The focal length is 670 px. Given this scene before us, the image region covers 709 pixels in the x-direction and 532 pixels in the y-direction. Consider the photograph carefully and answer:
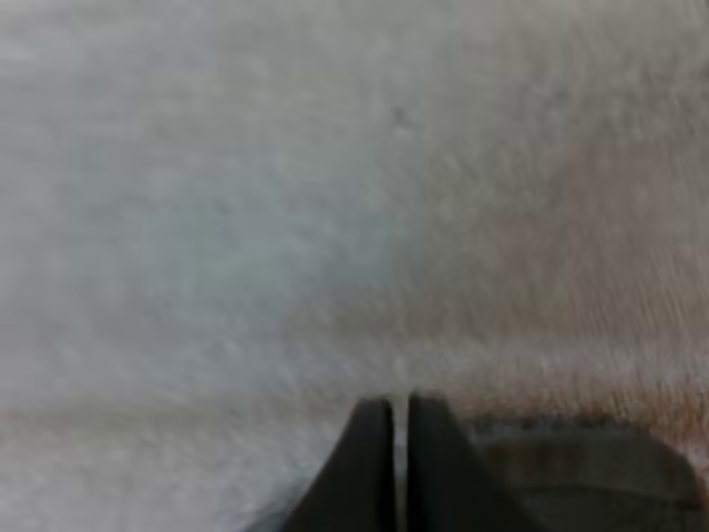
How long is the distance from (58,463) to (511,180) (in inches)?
7.97

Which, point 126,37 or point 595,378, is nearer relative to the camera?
point 595,378

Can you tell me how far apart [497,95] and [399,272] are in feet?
0.24

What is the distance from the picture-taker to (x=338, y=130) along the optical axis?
25.8 centimetres

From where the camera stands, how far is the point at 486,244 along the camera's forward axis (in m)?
0.24

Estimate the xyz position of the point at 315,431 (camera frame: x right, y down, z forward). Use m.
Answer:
(-0.017, 0.056, 0.242)

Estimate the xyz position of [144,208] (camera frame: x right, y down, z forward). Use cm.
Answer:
(-8.8, -2.7, 27.3)

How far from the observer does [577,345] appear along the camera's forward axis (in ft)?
0.74

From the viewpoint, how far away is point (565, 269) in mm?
230

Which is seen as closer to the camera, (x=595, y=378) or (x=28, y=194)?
(x=595, y=378)

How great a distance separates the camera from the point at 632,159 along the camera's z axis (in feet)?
0.76

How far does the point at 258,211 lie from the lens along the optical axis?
0.857ft

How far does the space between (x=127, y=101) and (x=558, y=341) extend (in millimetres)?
197

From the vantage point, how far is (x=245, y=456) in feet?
0.81

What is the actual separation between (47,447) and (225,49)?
6.81 inches

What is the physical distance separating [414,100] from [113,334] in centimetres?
14.8

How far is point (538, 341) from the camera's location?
229mm

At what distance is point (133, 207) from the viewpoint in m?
0.27

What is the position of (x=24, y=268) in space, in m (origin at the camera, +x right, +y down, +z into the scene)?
(-0.140, -0.003, 0.282)

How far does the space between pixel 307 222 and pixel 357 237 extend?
0.068 ft
